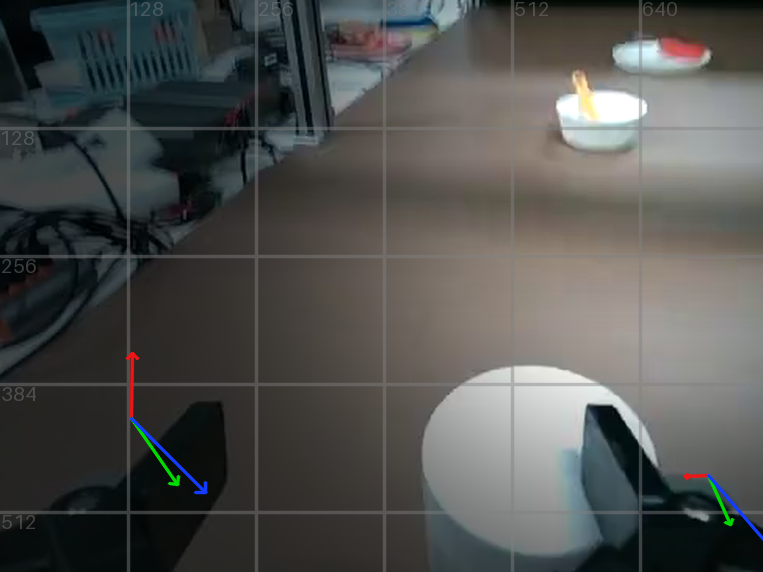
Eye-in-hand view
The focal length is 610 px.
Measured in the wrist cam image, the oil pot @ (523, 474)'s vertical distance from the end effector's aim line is 0.011 metres down.
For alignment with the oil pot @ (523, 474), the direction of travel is right.
